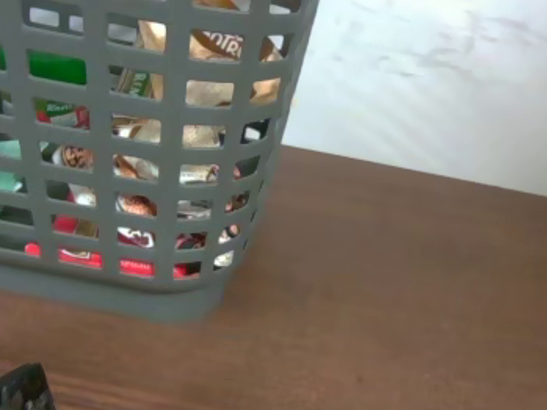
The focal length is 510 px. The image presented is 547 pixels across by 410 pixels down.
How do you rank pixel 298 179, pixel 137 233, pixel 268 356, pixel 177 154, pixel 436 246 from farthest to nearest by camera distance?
1. pixel 298 179
2. pixel 436 246
3. pixel 268 356
4. pixel 137 233
5. pixel 177 154

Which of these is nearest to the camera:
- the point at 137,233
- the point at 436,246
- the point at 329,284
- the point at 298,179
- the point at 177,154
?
the point at 177,154

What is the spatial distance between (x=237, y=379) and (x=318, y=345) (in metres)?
0.064

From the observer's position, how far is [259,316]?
36.2cm

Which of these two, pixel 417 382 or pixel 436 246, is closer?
pixel 417 382

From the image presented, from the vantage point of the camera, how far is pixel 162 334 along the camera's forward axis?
33.7cm

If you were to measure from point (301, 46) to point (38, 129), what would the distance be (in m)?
0.139

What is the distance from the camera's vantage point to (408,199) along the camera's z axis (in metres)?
0.555

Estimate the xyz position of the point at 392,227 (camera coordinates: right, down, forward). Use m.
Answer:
(0.118, 0.022, 0.495)

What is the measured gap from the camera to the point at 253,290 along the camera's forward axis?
0.387 meters

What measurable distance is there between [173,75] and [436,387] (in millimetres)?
251

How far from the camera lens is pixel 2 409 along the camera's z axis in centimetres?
7.7

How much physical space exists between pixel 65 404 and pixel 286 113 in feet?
0.738

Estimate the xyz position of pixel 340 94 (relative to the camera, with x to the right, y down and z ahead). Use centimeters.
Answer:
(8.0, -12.9, 59.1)

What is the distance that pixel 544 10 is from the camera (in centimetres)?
51.5

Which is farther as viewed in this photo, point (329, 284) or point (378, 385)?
point (329, 284)

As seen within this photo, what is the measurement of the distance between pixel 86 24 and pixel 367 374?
10.13 inches

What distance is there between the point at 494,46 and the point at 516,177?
0.169 meters

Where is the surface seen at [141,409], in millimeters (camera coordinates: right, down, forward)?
(-72, 113, 288)

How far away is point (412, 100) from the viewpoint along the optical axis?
58.2 cm

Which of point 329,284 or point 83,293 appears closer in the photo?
point 83,293

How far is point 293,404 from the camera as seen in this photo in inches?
11.89

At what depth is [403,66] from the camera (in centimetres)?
56.5
